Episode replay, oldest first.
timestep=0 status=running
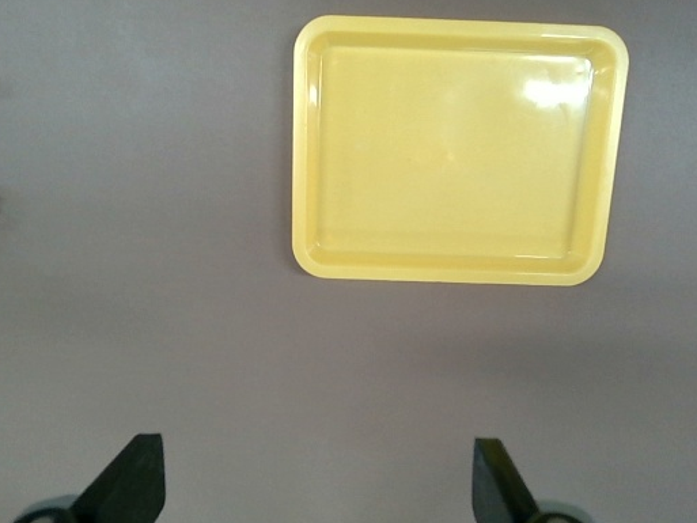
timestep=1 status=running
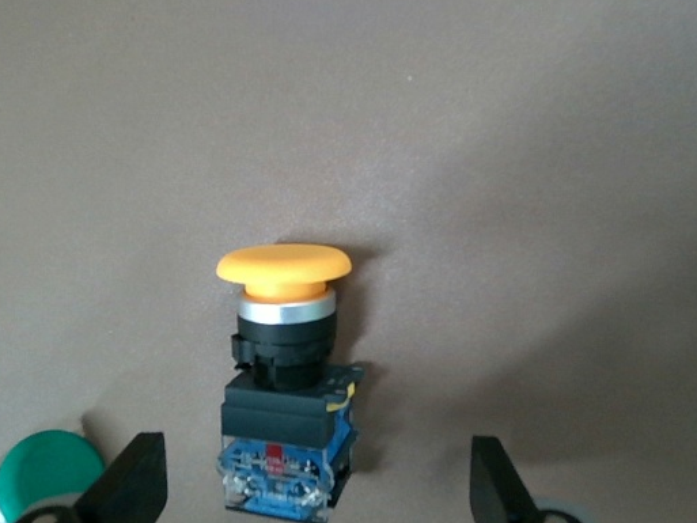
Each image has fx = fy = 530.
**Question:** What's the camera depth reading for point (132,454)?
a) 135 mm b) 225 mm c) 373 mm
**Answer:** a)

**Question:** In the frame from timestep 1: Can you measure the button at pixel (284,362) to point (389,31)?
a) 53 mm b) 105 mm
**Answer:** b)

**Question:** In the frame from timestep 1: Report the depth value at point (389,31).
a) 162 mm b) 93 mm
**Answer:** a)

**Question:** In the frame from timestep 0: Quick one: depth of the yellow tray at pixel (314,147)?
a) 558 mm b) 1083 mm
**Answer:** a)

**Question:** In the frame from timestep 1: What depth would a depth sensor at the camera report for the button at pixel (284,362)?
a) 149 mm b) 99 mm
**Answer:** a)

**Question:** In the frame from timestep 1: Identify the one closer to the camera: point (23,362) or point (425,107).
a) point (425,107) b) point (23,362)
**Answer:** a)

